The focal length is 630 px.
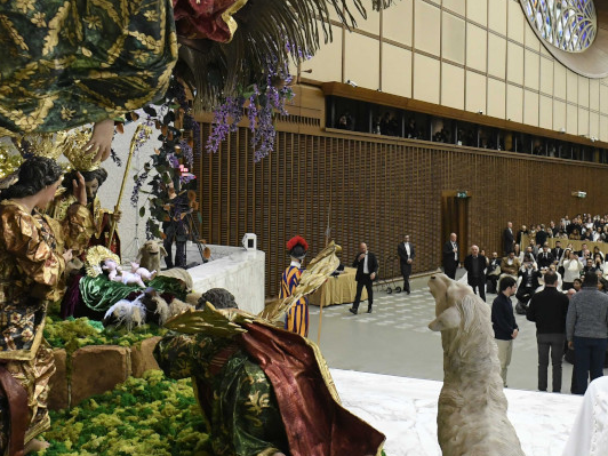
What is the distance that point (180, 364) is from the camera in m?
2.68

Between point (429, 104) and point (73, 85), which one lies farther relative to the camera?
point (429, 104)

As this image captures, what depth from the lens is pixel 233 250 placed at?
300 inches

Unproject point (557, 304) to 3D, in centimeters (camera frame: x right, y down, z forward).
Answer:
(255, 76, 638)

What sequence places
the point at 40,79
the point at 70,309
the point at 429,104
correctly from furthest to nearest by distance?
the point at 429,104 → the point at 70,309 → the point at 40,79

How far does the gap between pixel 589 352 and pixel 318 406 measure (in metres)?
4.47

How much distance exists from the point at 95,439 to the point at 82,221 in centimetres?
102

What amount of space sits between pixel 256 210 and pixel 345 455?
885cm

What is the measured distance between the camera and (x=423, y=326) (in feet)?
31.3

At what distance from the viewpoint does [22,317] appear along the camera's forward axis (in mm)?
2235

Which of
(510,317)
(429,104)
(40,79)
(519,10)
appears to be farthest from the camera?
(519,10)

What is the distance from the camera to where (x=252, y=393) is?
2438mm

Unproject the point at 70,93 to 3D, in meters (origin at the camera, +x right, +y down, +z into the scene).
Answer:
(-0.55, -0.32, 1.46)

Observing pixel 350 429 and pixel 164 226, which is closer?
pixel 350 429

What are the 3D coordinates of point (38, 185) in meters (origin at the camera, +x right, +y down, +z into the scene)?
(-0.97, -0.16, 2.27)

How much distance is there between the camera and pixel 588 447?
3.21 m

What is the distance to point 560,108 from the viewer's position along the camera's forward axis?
21.8 m

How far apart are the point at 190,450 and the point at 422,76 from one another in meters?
13.6

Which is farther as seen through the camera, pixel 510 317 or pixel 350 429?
pixel 510 317

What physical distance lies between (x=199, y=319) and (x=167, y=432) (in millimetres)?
854

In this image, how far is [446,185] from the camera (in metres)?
16.3

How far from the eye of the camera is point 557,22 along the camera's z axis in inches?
896

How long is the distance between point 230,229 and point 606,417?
321 inches
